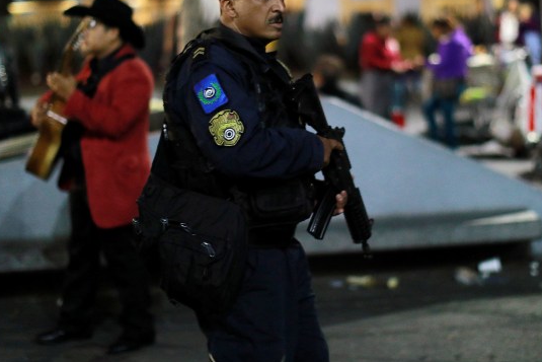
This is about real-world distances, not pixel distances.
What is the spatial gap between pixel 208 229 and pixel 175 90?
1.57ft

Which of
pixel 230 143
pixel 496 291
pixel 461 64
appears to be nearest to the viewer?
pixel 230 143

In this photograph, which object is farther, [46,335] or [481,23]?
[481,23]

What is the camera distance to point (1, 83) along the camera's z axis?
954 cm

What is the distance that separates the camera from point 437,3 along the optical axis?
4782cm

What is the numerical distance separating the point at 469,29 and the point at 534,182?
18.6 meters

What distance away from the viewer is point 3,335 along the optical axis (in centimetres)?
658

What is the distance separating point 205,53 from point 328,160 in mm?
530

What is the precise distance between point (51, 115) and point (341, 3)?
42.9 m

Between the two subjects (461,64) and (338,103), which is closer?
(338,103)

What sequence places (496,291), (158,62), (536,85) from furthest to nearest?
(158,62) > (536,85) > (496,291)

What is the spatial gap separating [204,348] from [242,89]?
9.25ft

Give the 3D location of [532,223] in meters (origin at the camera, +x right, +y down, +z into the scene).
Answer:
(1.74, 0.28, 7.63)

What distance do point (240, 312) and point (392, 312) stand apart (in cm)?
325

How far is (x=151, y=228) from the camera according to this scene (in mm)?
3773

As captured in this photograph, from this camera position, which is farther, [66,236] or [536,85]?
[536,85]

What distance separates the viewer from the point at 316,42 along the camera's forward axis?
99.1 ft

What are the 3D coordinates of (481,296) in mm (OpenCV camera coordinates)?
(1299, 712, 7067)

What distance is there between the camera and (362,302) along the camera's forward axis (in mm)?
7105

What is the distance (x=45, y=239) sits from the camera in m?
7.39

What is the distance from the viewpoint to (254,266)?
369 centimetres

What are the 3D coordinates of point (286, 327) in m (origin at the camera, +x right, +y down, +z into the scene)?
(0.05, 0.47, 3.71)

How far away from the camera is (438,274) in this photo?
25.5ft
